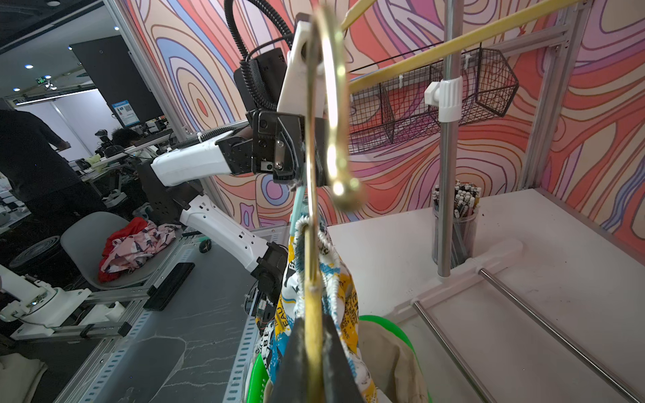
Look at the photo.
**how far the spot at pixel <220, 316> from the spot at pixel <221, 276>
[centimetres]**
14.2 centimetres

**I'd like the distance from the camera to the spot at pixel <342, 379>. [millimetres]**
63 millimetres

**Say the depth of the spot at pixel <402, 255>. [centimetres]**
60.5 centimetres

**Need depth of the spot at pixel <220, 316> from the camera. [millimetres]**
606 millimetres

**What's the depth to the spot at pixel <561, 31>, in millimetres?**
518 millimetres

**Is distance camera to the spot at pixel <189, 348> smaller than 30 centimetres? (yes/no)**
No

